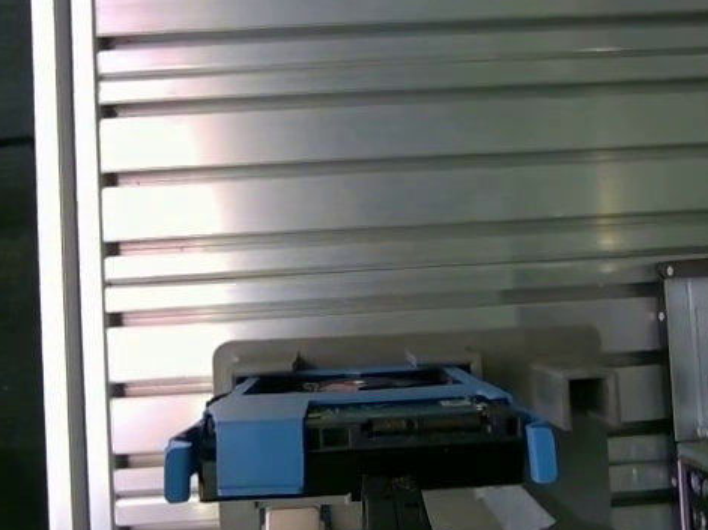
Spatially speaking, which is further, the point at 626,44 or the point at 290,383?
the point at 626,44

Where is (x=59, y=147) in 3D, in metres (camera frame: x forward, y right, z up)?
(0.336, -0.167, 0.066)

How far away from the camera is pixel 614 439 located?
33.7cm

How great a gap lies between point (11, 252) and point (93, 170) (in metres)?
0.969

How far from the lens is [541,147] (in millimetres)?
344

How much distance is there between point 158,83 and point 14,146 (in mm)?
1004

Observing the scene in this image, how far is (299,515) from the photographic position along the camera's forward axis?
31.6cm

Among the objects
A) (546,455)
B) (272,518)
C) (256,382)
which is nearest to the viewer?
(546,455)

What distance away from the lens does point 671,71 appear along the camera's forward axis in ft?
1.139

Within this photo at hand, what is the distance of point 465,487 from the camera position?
180 mm

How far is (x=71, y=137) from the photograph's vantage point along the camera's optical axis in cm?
34.1

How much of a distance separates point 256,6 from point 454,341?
0.733 feet

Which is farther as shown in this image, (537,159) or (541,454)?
(537,159)

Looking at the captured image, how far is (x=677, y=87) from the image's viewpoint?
1.139 ft

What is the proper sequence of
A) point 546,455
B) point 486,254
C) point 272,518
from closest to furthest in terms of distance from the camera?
1. point 546,455
2. point 272,518
3. point 486,254

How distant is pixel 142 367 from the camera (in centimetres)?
33.3

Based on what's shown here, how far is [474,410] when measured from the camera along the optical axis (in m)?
0.188

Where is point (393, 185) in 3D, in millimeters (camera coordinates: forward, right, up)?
(341, 22, 45)

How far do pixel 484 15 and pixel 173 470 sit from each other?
0.981 ft

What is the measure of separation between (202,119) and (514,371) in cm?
22.8

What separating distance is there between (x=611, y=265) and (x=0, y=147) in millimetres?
1204

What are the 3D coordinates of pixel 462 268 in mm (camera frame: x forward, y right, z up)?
(340, 62, -2)

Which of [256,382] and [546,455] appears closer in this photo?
[546,455]
